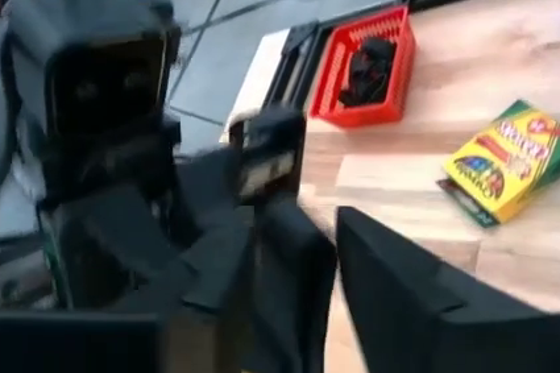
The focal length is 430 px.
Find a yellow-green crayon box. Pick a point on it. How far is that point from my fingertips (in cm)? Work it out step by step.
Where the fingertips would meet: at (296, 223), depth ≈ 10.9 cm
Yellow-green crayon box: at (522, 153), depth ≈ 38.2 cm
Forward = object depth - fingertip depth = 38.2 - 10.9 = 27.3 cm
Right of the fingertips ≈ 22.9 cm
Down from the fingertips ≈ -1.6 cm
Distance = √(forward² + right² + down²) = √(27.3² + 22.9² + (-1.6)²) = 35.7 cm
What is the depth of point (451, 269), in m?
0.071
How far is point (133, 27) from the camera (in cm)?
14.8
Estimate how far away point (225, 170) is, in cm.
17.3
